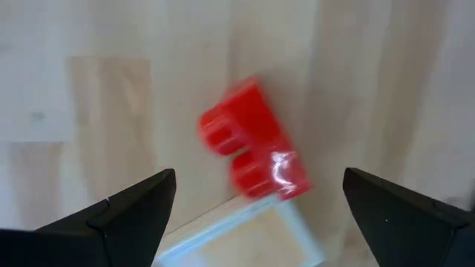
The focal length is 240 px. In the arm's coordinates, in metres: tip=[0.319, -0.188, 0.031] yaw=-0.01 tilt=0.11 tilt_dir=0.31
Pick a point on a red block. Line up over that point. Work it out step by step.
Red block: pixel (252, 151)
Going straight down, the gripper lands at: (256, 163)
Offset right in the image ≈ -0.002 m
Offset up in the image ≈ 0.007 m
Image right, in the arm's axes = (cos(yaw), sin(yaw)) = (cos(-0.01), sin(-0.01)) = (1.000, -0.010)
Image up, in the arm's axes = (-sin(yaw), cos(yaw)) = (0.010, 1.000)
Move = offset right · image right + offset up · image up = -0.002 · (1.000, -0.010) + 0.007 · (0.010, 1.000) = (-0.002, 0.007) m
New position = tip + move = (0.319, -0.188) + (-0.002, 0.007) = (0.317, -0.181) m
Length of the move = √((-0.002)² + 0.007²) = 0.007 m
Already lined up (within 0.02 m)? 0.007 < 0.02, so yes
